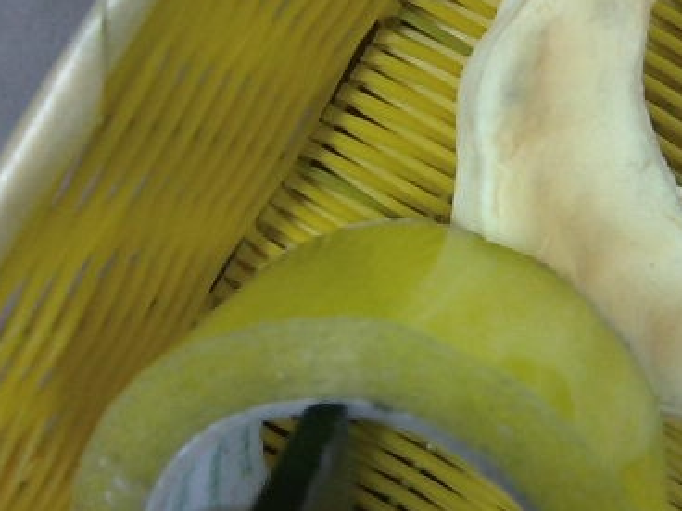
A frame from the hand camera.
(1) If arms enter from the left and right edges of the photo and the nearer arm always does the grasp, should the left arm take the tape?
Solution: no
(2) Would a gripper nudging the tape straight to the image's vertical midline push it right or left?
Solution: left
